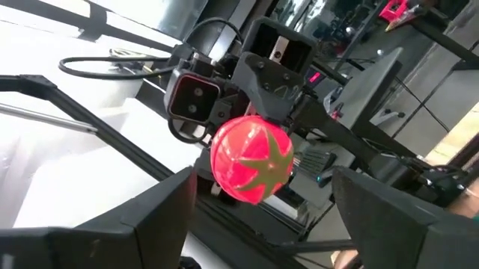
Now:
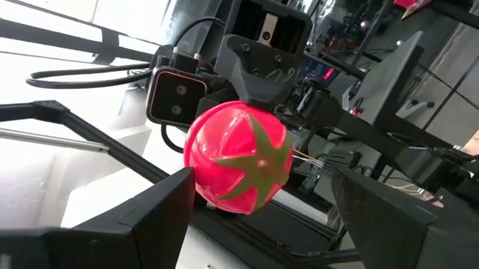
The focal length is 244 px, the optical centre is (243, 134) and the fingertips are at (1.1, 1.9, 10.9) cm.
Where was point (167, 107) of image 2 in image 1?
[184, 105]
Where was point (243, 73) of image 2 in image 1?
[259, 90]
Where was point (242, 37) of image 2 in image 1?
[258, 56]
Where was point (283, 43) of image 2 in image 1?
[290, 61]
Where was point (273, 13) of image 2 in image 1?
[285, 36]
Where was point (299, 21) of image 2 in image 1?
[307, 46]
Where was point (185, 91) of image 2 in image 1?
[202, 93]
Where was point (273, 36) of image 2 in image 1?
[283, 55]
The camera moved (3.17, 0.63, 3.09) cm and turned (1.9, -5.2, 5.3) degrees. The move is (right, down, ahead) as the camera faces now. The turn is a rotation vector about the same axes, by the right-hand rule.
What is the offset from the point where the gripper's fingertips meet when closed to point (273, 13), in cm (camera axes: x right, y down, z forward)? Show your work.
Match in image 1: (285, 36)
Lens distortion: small
Without the rotation = (285, 36) rotated by (-1.9, 5.2, -5.3) degrees = (298, 39)
Parallax in y = 39 - 13 = 26 px
Pixels from centre = 39 - 134 = -95 px
Depth = (focal length × move down - pixels from centre × move ahead) / parallax = (244 × 0.63 - (-95) × 3.09) / 26 = (153.72 - (-293.55)) / 26 = 447.27 / 26 = 17.2 cm
Right of the camera ≈ 2.1 cm
Down from the camera ≈ -8.7 cm
Offset = (right, down, depth) - fingertips = (2.1, -8.7, 17.2) - (1.1, 1.9, 10.9) = (1.0, -10.6, 6.3) cm
Would closing now pinch that exact spot? no
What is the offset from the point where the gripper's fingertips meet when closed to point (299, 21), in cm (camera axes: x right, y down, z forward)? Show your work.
Match in image 1: (307, 46)
Lens distortion: small
Without the rotation = (307, 46) rotated by (-1.9, 5.2, -5.3) degrees = (322, 46)
Parallax in y = 46 - 21 = 25 px
Pixels from centre = 46 - 134 = -88 px
Depth = (focal length × move down - pixels from centre × move ahead) / parallax = (244 × 0.63 - (-88) × 3.09) / 25 = (153.72 - (-271.92)) / 25 = 425.64 / 25 = 17.0 cm
Right of the camera = (x - centre x) × depth / focal length = (299 - 243) × 17.0 / 244 = 3.9 cm
Down from the camera = (y - centre y) × depth / focal length = (21 - 134) × 17.0 / 244 = -7.9 cm
Offset = (right, down, depth) - fingertips = (3.9, -7.9, 17.0) - (1.1, 1.9, 10.9) = (2.8, -9.8, 6.1) cm
Would closing now pinch that exact spot? no
